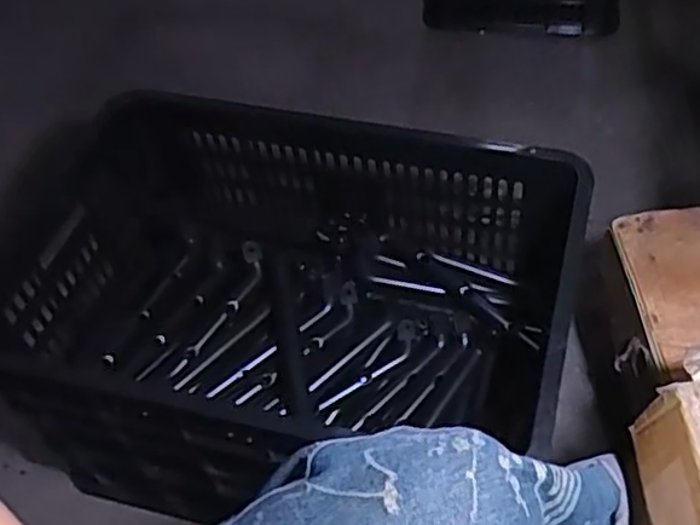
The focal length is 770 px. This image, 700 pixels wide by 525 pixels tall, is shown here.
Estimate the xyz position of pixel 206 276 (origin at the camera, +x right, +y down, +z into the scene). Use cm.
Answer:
(-15.9, 1.6, 87.0)

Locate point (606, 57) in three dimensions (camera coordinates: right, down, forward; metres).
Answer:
(0.446, -0.357, 1.310)

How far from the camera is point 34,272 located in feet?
2.708

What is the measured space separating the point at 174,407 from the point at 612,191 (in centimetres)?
78.1

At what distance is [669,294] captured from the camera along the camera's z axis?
2.358 ft

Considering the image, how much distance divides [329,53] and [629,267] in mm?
841

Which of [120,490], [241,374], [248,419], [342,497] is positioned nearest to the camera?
[342,497]

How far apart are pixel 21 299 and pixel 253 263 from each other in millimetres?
233

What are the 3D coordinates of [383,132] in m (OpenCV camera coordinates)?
(0.037, -0.139, 0.825)

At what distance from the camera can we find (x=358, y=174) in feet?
3.096

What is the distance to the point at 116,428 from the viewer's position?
28.93 inches

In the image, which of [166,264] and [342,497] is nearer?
[342,497]

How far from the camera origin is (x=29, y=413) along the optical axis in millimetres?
764

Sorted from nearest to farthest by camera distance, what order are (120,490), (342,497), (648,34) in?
(342,497) → (120,490) → (648,34)

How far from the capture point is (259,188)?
969mm

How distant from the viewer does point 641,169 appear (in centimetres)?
114.7

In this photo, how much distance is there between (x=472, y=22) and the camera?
1381 mm

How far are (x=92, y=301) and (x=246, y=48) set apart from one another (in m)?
0.761

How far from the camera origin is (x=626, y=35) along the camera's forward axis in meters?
1.324

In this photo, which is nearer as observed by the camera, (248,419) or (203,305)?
(248,419)

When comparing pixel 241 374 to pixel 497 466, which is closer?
pixel 497 466

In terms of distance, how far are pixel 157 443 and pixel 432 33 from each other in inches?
36.74

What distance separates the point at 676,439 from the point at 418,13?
1.179 m
